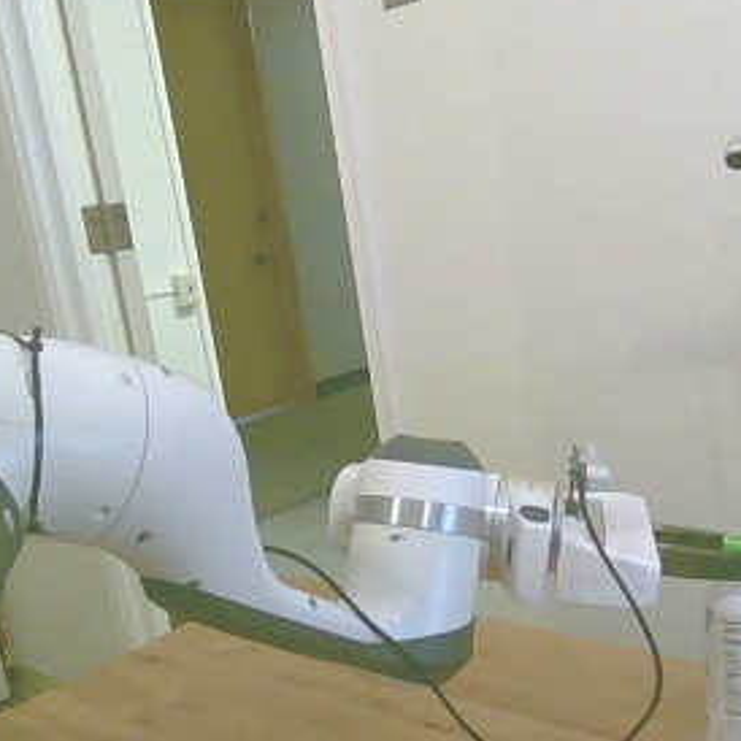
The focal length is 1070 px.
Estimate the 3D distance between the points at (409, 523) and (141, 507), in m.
0.20
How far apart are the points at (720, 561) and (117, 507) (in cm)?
45.6
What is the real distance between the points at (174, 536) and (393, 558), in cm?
17.0
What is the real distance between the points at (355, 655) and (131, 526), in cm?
18.2
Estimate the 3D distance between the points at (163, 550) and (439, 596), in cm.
20.0
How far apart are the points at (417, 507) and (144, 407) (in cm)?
21.4
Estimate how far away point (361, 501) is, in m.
0.76
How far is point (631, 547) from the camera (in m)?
0.78
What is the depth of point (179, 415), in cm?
60.7
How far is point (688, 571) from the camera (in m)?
0.82
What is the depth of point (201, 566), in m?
0.63
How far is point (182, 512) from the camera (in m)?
0.61
